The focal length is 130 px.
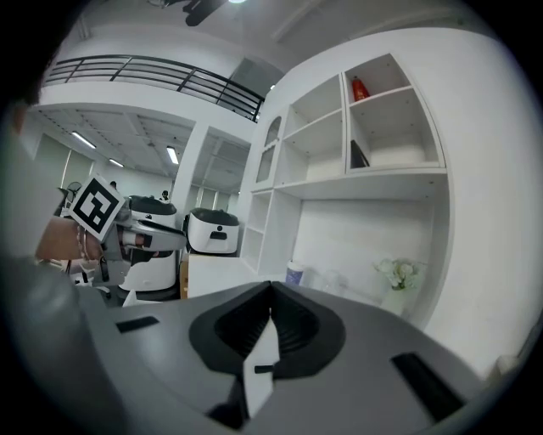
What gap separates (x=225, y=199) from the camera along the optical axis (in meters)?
6.45

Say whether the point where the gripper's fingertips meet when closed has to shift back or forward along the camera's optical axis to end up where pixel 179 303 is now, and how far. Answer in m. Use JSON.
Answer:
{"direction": "back", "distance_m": 0.047}

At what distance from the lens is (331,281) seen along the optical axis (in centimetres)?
45.6

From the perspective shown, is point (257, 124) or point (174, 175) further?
point (174, 175)

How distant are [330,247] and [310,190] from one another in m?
0.32

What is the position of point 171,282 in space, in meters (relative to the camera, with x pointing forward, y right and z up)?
(1.025, -1.060, -0.659)

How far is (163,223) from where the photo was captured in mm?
918

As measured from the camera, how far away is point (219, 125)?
1.75 meters

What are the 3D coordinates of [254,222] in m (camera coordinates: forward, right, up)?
(0.955, -0.147, -0.026)

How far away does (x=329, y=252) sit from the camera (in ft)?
2.07

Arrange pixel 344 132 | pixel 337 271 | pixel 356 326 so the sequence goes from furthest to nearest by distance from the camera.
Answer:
1. pixel 337 271
2. pixel 344 132
3. pixel 356 326

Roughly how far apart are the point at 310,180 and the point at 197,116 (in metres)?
2.27

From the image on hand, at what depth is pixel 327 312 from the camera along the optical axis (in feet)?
0.20

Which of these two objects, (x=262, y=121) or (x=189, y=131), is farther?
(x=189, y=131)

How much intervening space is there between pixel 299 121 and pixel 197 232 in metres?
1.27

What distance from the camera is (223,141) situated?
2134 millimetres

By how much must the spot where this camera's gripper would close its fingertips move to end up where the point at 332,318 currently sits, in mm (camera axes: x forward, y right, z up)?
(-51, 38, -1)

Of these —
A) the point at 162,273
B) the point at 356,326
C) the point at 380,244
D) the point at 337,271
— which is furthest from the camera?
the point at 162,273

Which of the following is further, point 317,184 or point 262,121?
point 262,121

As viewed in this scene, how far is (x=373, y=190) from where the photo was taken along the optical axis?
39.6cm

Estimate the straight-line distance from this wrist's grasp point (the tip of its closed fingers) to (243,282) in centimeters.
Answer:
56.0

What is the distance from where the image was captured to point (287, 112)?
719 millimetres

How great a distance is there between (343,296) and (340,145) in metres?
0.80

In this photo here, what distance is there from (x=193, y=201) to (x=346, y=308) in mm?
6870

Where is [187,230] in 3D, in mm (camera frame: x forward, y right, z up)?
(1176, -900, -124)

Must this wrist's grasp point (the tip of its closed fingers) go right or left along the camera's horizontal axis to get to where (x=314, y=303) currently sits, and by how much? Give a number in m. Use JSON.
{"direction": "right", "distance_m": 0.033}

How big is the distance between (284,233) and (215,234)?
0.76m
